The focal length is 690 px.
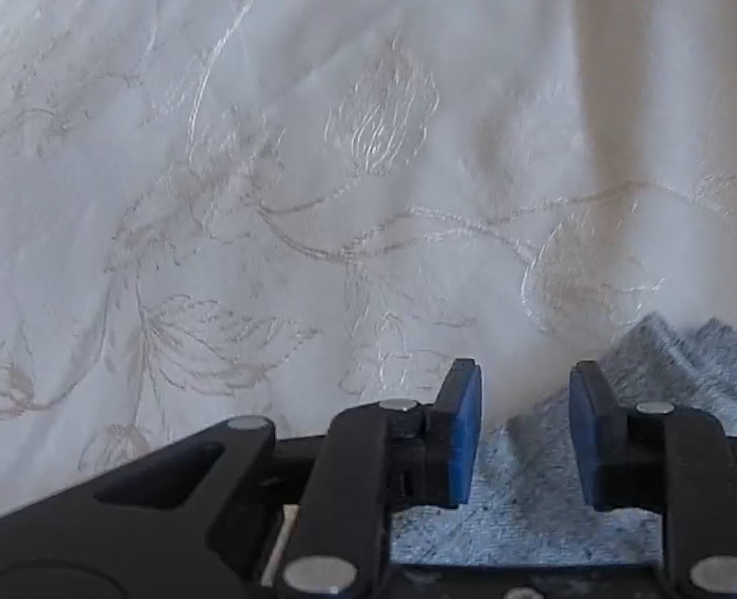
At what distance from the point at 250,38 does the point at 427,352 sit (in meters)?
0.207

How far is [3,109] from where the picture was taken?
16.62 inches

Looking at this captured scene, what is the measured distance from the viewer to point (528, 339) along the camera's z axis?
0.219 metres

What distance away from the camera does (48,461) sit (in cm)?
26.4

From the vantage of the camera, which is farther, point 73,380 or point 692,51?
point 73,380

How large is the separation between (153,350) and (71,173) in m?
0.134

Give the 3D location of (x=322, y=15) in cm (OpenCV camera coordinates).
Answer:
(-2.7, -14.0, 33.1)

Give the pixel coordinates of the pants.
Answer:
[681,368]

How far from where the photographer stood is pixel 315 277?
10.17 inches

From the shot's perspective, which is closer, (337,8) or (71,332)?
(71,332)

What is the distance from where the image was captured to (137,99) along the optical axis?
0.356 metres

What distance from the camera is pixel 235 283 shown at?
0.889 ft

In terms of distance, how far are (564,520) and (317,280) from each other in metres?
0.128

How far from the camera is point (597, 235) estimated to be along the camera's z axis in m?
0.223

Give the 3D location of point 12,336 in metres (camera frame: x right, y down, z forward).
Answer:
(-0.172, 0.021, 0.304)

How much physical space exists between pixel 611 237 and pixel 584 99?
5.9 cm

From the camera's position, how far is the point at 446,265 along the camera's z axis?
0.241 metres

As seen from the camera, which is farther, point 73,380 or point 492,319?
point 73,380
